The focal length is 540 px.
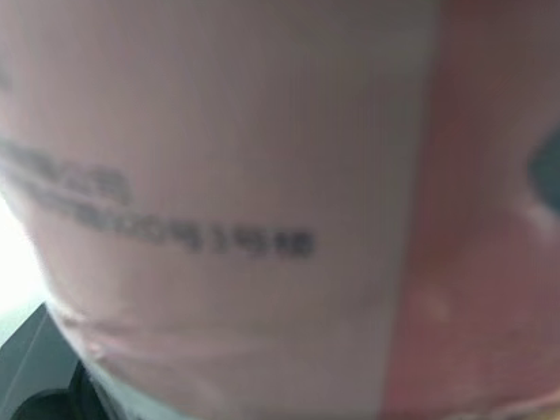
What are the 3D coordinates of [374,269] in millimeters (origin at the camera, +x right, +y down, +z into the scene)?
(9, 5, 49)

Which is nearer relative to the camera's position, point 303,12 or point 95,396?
point 303,12

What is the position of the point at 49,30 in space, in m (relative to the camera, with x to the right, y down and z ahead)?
(-0.019, -0.015, 0.044)

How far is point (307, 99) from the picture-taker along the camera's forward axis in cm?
4.3

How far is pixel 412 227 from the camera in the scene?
0.155ft

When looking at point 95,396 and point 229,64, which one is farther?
point 95,396

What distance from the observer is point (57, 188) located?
5.1 centimetres

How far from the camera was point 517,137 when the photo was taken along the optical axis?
0.149ft

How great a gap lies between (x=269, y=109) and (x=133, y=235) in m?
0.02

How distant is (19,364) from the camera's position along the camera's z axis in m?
0.06

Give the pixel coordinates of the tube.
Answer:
(282, 196)

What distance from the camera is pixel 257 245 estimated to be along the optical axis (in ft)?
0.16

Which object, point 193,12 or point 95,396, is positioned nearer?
point 193,12

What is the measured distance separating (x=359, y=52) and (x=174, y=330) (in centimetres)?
3.2

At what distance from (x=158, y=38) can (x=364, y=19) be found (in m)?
0.02

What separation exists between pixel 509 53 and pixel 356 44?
0.01 meters

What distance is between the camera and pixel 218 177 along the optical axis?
0.05 metres

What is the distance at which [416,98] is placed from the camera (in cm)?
4.3
